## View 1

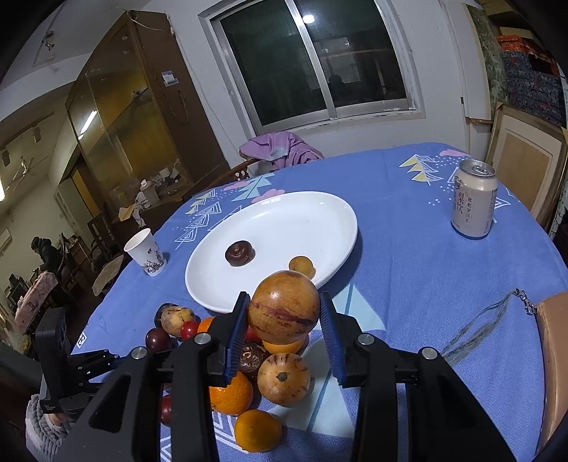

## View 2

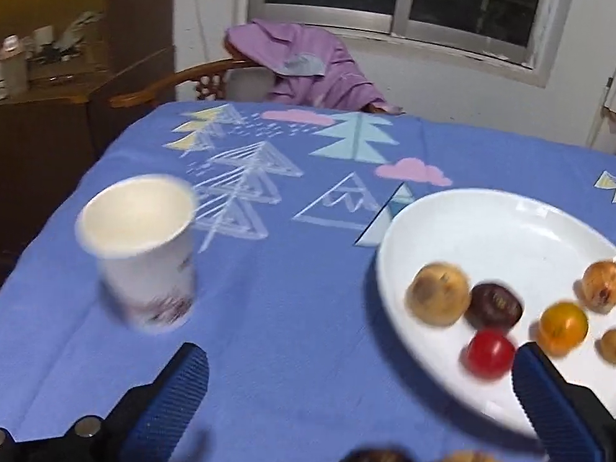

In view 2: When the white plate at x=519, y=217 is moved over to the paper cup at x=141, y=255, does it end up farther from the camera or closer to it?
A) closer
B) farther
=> A
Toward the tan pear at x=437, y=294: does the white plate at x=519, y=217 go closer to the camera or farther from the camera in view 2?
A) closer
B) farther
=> A
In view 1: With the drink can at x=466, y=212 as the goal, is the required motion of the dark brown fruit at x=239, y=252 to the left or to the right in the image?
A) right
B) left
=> A
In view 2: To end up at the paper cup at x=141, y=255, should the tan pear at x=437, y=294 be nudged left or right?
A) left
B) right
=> A
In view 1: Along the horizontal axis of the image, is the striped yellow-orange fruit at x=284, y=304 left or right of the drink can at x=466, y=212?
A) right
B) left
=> B
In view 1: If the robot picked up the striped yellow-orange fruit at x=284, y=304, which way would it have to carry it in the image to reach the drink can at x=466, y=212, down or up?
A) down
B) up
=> B
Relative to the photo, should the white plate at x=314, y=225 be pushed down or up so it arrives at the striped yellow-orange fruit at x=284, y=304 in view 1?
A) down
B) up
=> A
